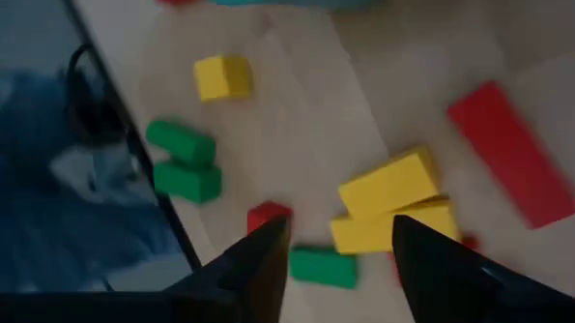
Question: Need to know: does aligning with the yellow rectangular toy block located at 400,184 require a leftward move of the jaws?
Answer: nope

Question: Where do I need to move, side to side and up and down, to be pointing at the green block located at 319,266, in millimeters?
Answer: 4 mm left and 110 mm down should do it.

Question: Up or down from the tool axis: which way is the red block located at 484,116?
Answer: In the gripper's own frame, the vertical direction toward the red block located at 484,116 is up.

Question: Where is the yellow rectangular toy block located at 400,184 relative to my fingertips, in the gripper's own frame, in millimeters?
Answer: Measured from the fingertips in gripper coordinates, the yellow rectangular toy block located at 400,184 lies 46 mm right, 22 mm down and 89 mm forward.

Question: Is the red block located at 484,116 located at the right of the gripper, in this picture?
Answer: yep

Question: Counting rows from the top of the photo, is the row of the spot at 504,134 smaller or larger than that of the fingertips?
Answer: The row number is smaller for the spot at 504,134.

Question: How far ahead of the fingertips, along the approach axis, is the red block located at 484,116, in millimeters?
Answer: 89 mm forward.

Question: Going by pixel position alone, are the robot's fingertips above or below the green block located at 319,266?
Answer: The robot's fingertips appear above the green block located at 319,266 in the image.

